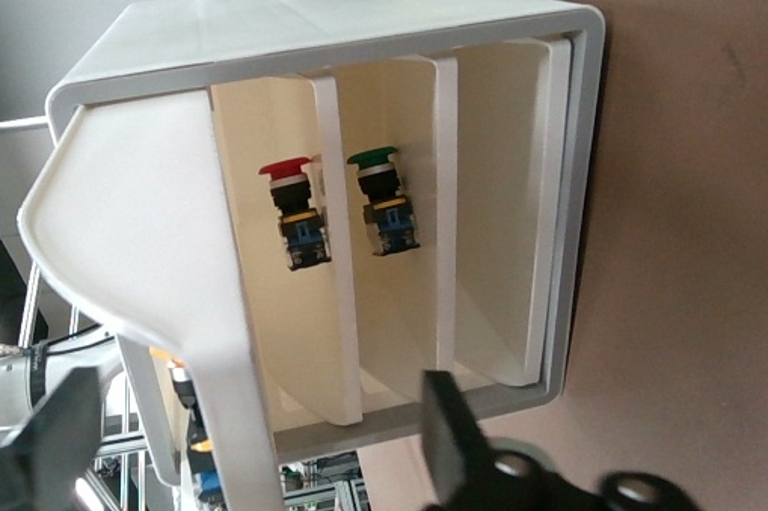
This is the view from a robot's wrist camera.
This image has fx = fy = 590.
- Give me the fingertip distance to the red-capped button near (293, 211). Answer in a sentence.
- The separation between the fingertips and the red-capped button near (293, 211) measures 252 millimetres.
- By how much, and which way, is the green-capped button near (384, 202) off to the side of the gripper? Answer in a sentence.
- The lateral move that lines the hand up with the green-capped button near (384, 202) is 72 millimetres right.
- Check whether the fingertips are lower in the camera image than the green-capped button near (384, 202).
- Yes.
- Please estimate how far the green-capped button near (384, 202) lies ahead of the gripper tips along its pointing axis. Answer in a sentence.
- Projected onto the approach axis, the distance from the fingertips to the green-capped button near (384, 202) comes to 263 millimetres.
